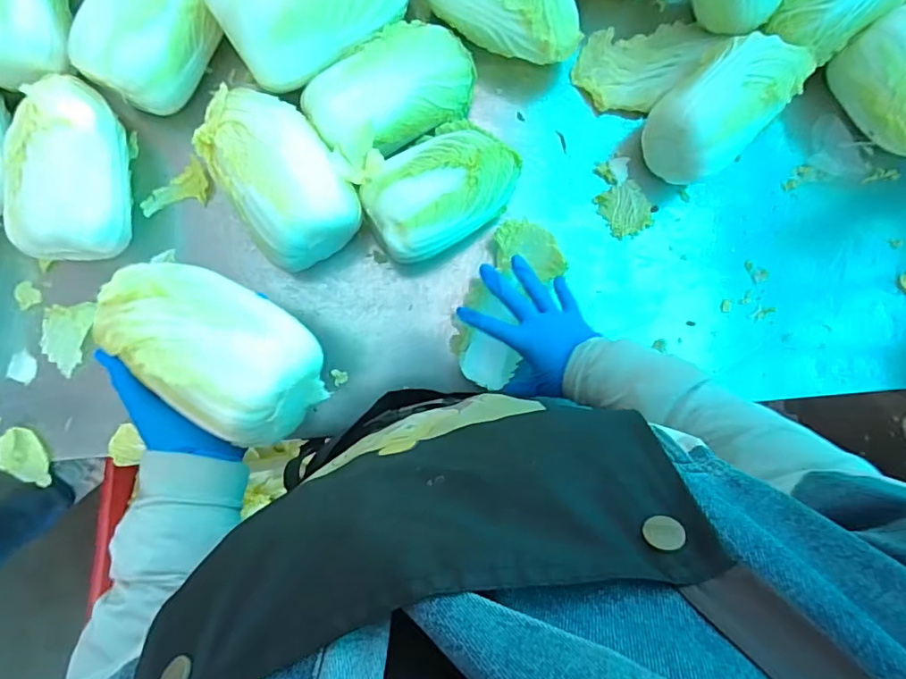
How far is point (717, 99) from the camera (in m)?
0.48
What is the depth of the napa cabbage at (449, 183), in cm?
51.0
